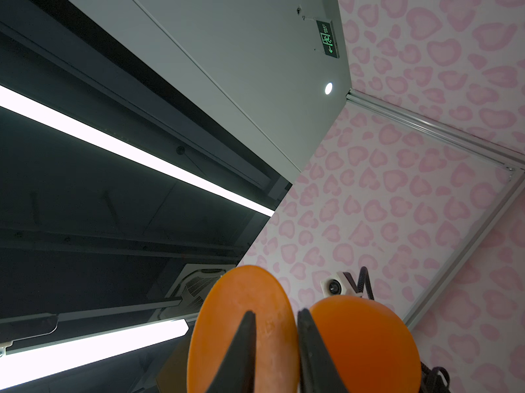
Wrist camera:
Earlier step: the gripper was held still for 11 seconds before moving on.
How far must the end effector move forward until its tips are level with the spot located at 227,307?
11 millimeters
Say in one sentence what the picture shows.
A tilted view shows two orange rounded gripper pads in front of a surface with a pink heart pattern, with a pale cabinet-like panel and bright strip lights beyond.
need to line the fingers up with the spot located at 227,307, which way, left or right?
left
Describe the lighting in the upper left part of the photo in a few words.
Dim, with bright strip lights
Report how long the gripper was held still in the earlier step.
11 seconds
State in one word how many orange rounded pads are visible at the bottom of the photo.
Two
